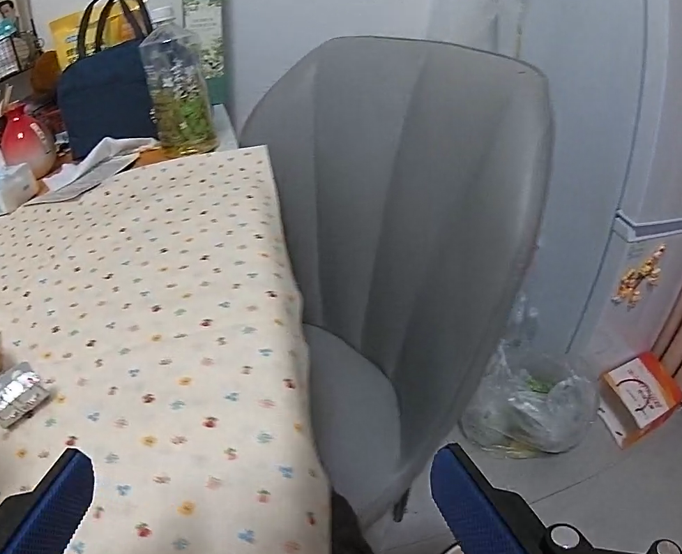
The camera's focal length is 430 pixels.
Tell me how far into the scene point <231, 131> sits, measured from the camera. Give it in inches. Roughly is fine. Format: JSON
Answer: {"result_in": 27}
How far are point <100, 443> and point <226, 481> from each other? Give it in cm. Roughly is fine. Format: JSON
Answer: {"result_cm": 8}
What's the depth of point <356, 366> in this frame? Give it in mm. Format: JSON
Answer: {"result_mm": 646}
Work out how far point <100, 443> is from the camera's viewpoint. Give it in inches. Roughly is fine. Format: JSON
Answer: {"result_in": 8}
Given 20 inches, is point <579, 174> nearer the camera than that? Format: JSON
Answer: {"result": false}
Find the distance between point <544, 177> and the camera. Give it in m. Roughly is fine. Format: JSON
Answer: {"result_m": 0.37}
